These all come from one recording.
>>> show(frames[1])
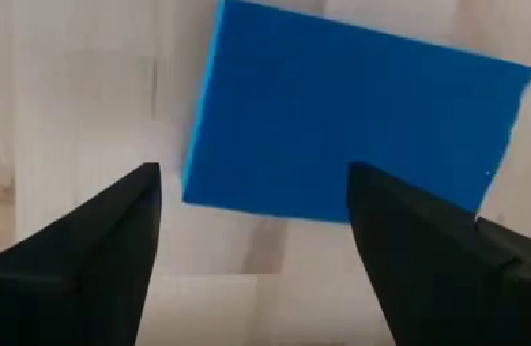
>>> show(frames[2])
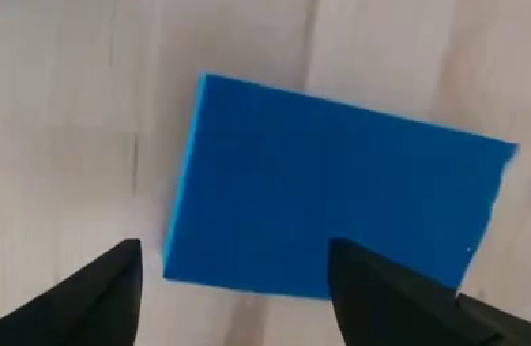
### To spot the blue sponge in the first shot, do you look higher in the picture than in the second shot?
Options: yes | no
yes

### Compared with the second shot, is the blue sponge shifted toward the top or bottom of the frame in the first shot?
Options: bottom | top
top

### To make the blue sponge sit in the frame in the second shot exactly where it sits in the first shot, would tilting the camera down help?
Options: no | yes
yes

